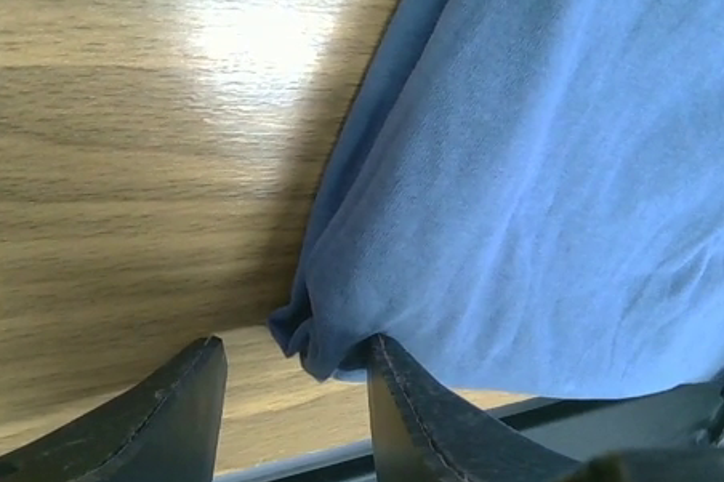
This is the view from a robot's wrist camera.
1. Estimate the left/right move needed to align the gripper with the blue cloth near 572,197. Round it. Tell me briefly.
From here, 3in to the right.
